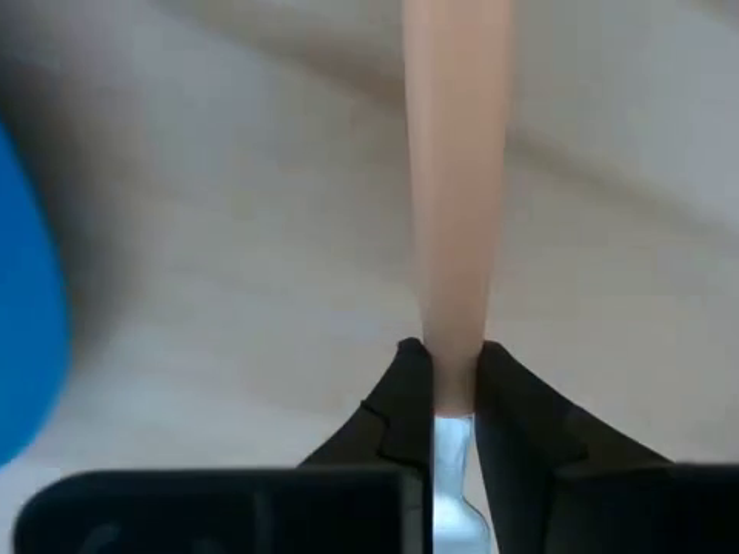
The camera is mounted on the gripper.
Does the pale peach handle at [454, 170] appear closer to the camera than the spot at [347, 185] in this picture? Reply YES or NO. YES
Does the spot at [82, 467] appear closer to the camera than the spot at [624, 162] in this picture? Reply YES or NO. NO
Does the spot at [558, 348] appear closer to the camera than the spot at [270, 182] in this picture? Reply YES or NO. NO
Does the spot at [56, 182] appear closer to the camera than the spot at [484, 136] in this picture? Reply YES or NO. NO
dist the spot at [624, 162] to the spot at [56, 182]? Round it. 15 cm
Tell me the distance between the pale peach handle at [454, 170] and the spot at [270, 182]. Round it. 7 cm
